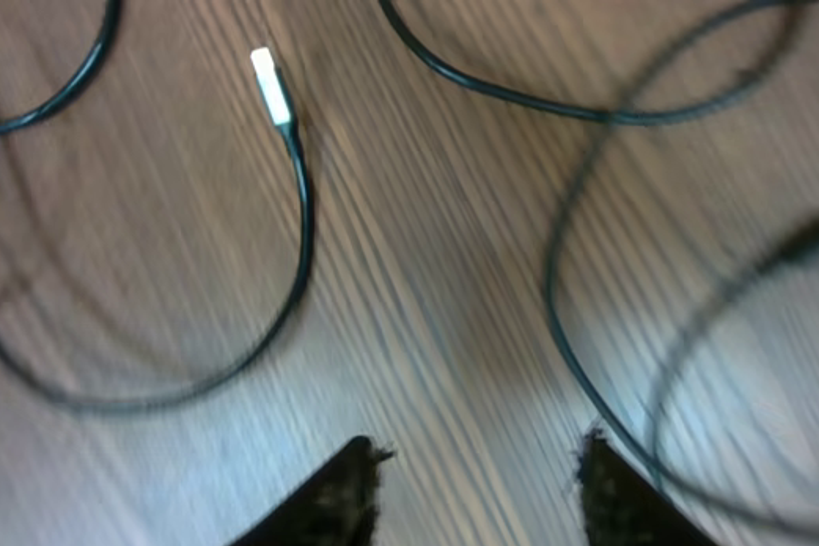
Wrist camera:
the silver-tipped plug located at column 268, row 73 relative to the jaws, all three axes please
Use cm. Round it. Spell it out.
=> Left nine centimetres, up six centimetres, forward fifteen centimetres
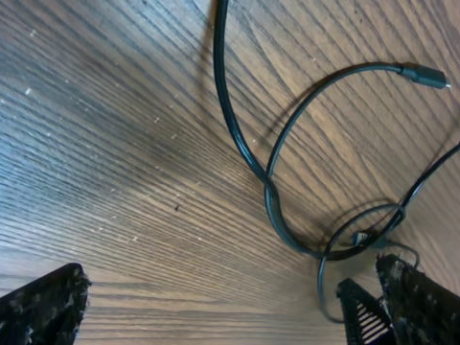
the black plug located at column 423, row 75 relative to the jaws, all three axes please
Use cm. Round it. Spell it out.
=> Right twelve centimetres, up four centimetres, forward fourteen centimetres
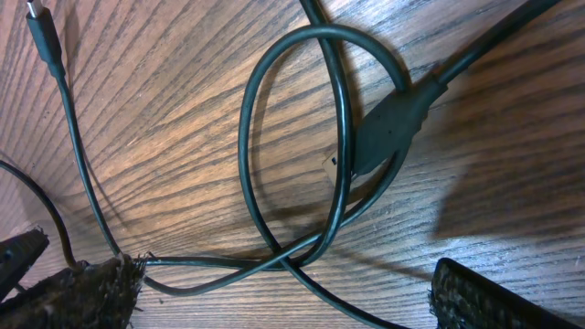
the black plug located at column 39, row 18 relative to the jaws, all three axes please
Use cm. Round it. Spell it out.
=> Left twelve centimetres, up eight centimetres, forward eight centimetres
